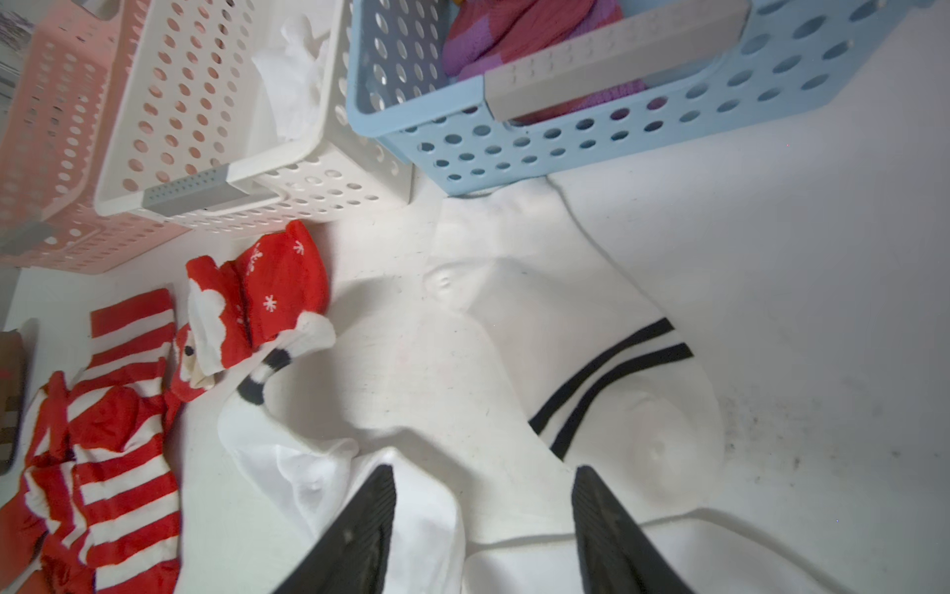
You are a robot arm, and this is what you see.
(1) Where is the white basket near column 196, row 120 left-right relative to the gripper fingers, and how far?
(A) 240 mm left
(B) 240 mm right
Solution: (A)
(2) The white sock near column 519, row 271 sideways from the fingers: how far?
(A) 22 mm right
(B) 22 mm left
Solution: (A)
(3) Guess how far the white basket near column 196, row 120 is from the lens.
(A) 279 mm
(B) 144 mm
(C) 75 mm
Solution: (A)
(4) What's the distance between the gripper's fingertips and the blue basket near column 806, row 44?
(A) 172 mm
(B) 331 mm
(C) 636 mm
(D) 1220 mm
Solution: (A)
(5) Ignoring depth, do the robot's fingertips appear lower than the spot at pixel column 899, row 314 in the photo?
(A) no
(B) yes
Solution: (B)
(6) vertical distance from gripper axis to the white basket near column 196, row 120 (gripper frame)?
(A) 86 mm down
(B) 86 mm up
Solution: (B)
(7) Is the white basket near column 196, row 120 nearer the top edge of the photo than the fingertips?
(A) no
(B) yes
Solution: (B)
